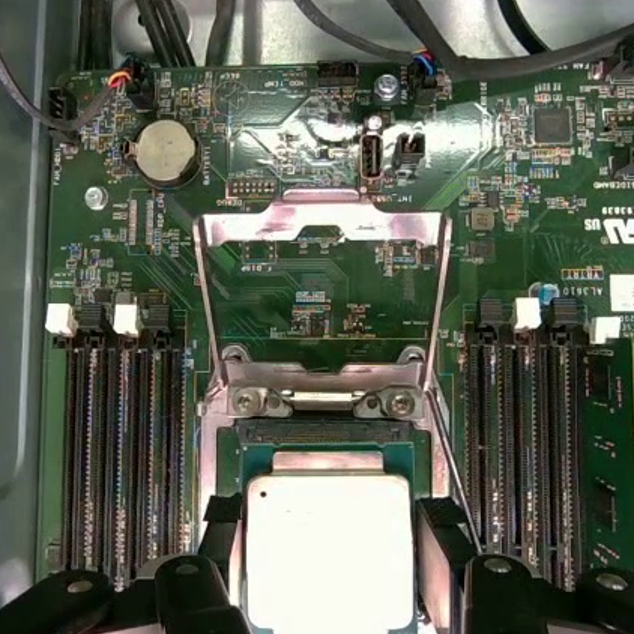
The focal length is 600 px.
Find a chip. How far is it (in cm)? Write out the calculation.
Position in the image: (553, 120)
Edges: (534, 125), (571, 125)
Size in the image = 571 - 534 = 37 px
Real size ≈ 1.2 cm
Depth = focal length · real size / size in the image = 600 · 1.2 / 37 = 19.5 cm
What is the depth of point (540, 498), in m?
0.175
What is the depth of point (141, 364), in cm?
18.6
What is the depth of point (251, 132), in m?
0.193
